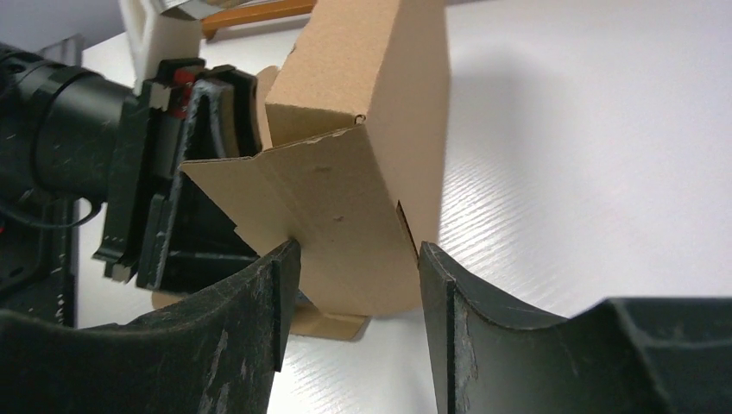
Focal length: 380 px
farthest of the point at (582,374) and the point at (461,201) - The point at (461,201).
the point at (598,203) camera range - 22.6 centimeters.
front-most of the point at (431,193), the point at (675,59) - The point at (431,193).
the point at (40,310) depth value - 26.1 centimeters.
